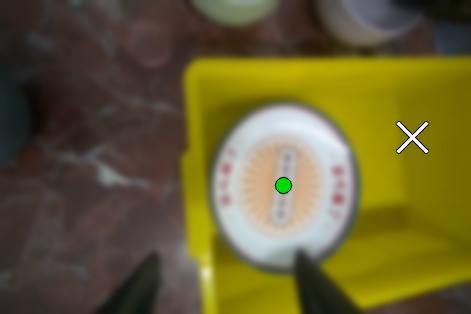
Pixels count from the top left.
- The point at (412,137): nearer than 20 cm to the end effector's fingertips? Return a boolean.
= False
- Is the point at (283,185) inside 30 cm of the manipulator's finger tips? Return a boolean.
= True
